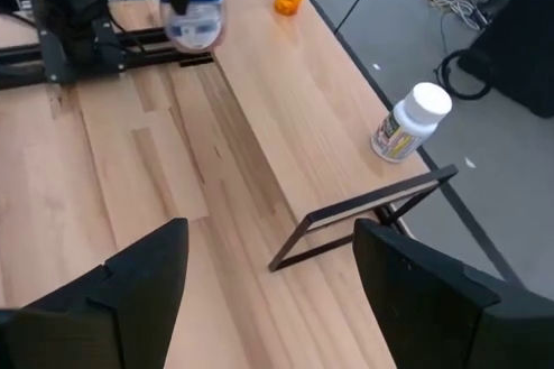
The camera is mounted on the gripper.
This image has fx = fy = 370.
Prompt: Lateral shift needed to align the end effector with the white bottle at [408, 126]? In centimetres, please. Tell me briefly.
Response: Something like 17.3 cm to the right.

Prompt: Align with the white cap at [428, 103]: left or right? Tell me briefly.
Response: Looks like right.

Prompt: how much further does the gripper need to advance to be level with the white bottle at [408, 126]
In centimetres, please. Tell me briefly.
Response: Roughly 29.4 cm ahead of the tips.

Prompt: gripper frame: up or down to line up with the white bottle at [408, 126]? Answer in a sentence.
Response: Shift down.

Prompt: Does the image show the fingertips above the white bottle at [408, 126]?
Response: No.

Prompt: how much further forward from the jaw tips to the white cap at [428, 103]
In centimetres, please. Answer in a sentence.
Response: I'd say 28.3 cm.

